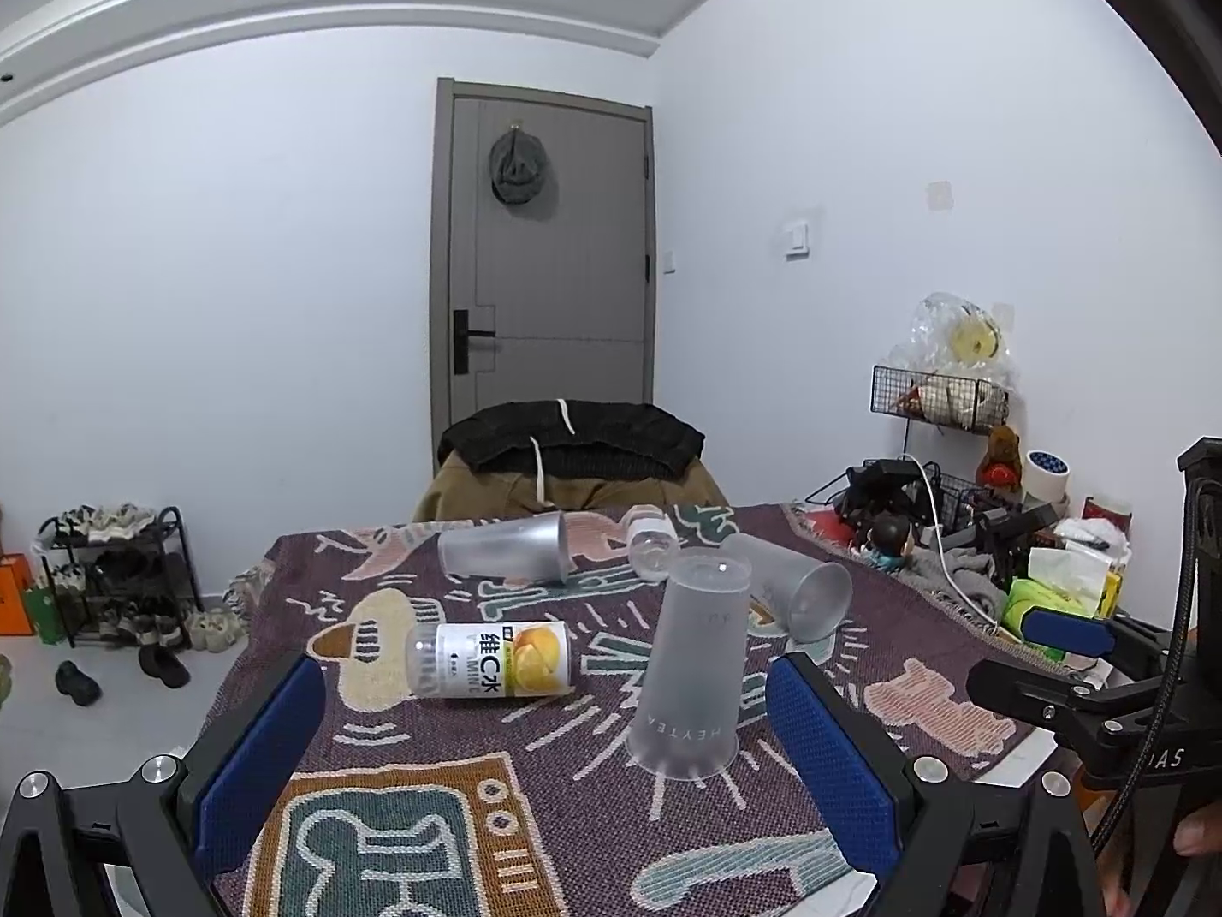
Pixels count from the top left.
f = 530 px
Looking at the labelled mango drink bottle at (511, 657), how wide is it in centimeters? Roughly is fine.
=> 6cm
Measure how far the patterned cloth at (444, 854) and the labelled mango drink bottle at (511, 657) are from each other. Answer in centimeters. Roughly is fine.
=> 17cm
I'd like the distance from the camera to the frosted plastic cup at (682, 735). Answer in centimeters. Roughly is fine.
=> 32cm
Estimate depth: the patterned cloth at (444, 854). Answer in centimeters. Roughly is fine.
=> 26cm
